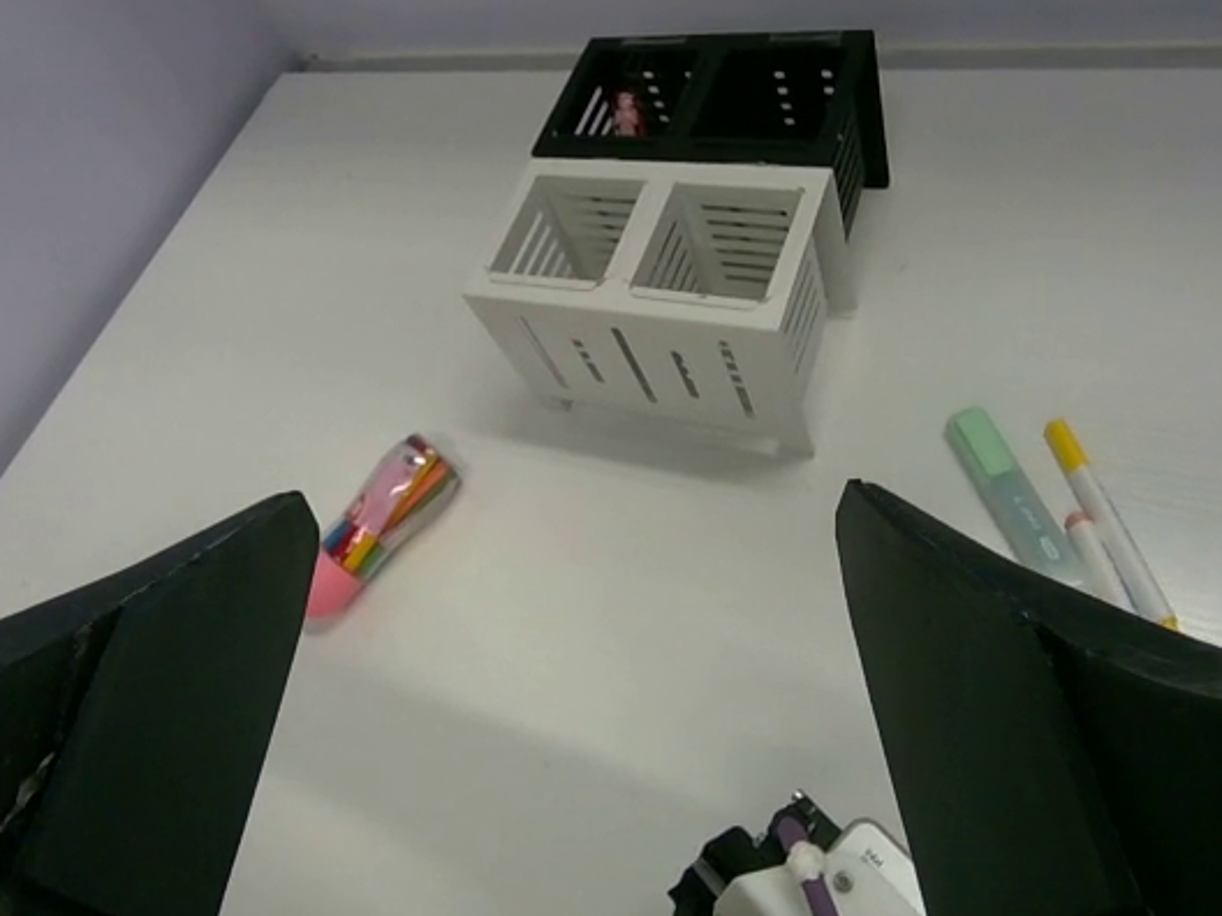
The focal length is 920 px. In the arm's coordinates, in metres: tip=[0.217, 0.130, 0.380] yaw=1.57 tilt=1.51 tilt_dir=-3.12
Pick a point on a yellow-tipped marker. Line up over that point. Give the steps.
Yellow-tipped marker: at (1100, 523)
Where the gripper would land: (852, 856)
Offset right in the image ≈ 0.149 m
Offset up in the image ≈ 0.142 m
Image right, in the arm's axes = (cos(yaw), sin(yaw)) = (cos(1.57), sin(1.57)) = (0.001, 1.000)
Image up, in the arm's axes = (-sin(yaw), cos(yaw)) = (-1.000, 0.001)
Move = offset right * image right + offset up * image up = 0.149 * (0.001, 1.000) + 0.142 * (-1.000, 0.001) = (-0.142, 0.149) m
Target = tip + move = (0.217, 0.130) + (-0.142, 0.149) = (0.075, 0.279) m
Distance to move = sqrt((-0.142)^2 + 0.149^2) = 0.206 m
Lined up before the move (within 0.02 m)? 0.206 >= 0.02, so no
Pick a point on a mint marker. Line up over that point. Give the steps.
Mint marker: at (1012, 486)
Where the gripper would land: (852, 856)
Offset right in the image ≈ 0.112 m
Offset up in the image ≈ 0.167 m
Image right, in the arm's axes = (cos(yaw), sin(yaw)) = (cos(1.57), sin(1.57)) = (0.001, 1.000)
Image up, in the arm's axes = (-sin(yaw), cos(yaw)) = (-1.000, 0.001)
Move = offset right * image right + offset up * image up = 0.112 * (0.001, 1.000) + 0.167 * (-1.000, 0.001) = (-0.167, 0.112) m
Target = tip + move = (0.217, 0.130) + (-0.167, 0.112) = (0.050, 0.242) m
Distance to move = sqrt((-0.167)^2 + 0.112^2) = 0.201 m
Lined up before the move (within 0.02 m)? 0.201 >= 0.02, so no
